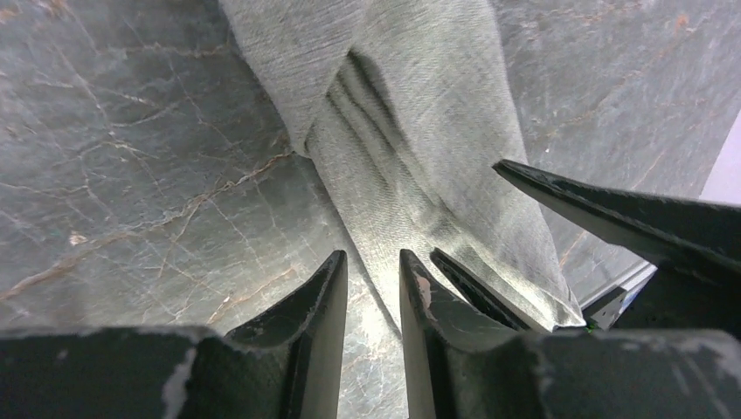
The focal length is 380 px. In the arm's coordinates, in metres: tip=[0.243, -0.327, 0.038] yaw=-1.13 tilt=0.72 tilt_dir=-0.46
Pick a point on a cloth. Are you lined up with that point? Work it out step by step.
Cloth: at (379, 70)
Where the gripper would land if lowered vertically: (336, 229)
Gap right in the image: about 0.017 m
Gap up in the image: about 0.067 m
Image right, in the arm's axes = (cos(yaw), sin(yaw)) = (cos(-1.13), sin(-1.13)) = (0.427, -0.904)
Image up, in the arm's axes = (-sin(yaw), cos(yaw)) = (0.904, 0.427)
Move = gap right * image right + gap up * image up = 0.017 * (0.427, -0.904) + 0.067 * (0.904, 0.427) = (0.068, 0.013) m
Target = tip + move = (0.243, -0.327) + (0.068, 0.013) = (0.311, -0.314) m
Length of the move = sqrt(0.068^2 + 0.013^2) = 0.069 m
Lined up (within 0.02 m)? 0.069 >= 0.02, so no
